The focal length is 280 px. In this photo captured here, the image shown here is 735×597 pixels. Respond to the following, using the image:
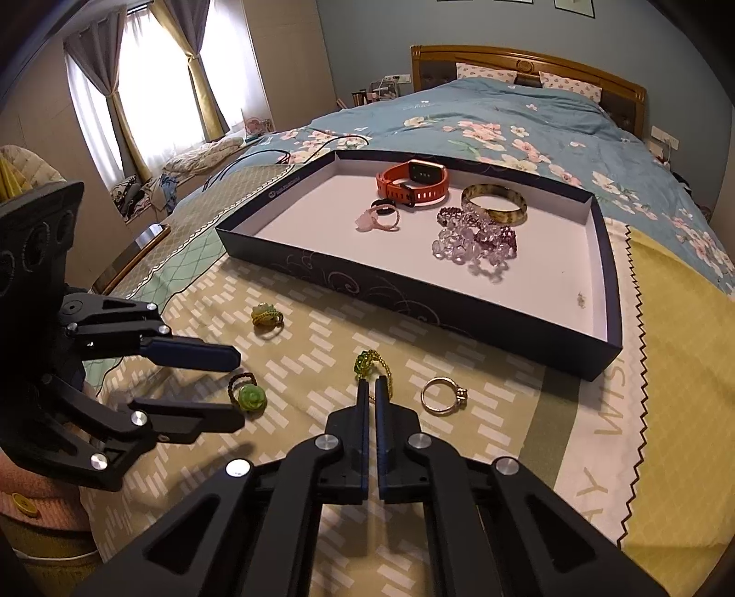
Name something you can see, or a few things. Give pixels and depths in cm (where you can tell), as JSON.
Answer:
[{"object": "dark blue tray", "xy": [414, 298], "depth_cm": 14.5}, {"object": "small stone", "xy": [443, 395], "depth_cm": 12.8}, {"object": "green flower", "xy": [248, 395], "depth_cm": 13.5}, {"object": "yellow-green flower ring", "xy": [266, 315]}, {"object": "green-stone ring", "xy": [369, 363]}]

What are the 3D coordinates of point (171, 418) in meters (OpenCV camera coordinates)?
(-0.085, 0.043, 0.094)

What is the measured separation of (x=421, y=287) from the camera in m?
0.136

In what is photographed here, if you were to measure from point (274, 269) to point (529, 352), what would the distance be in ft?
0.605

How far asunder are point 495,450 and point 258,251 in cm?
19.9

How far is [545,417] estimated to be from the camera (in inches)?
4.31

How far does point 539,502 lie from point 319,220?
255 mm

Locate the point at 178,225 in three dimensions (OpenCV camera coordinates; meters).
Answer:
(-0.270, -0.131, 0.319)

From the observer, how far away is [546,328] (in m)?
0.110

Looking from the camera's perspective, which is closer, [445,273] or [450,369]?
[450,369]

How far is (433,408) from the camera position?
0.405ft

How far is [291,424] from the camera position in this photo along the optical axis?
0.422ft

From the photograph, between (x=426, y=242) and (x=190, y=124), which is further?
(x=190, y=124)

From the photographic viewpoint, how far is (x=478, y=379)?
0.426 ft

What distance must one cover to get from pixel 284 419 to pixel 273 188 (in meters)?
0.225

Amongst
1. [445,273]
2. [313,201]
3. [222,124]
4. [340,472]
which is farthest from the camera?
[222,124]

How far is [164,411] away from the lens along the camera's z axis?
0.305ft

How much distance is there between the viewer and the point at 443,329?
152 mm
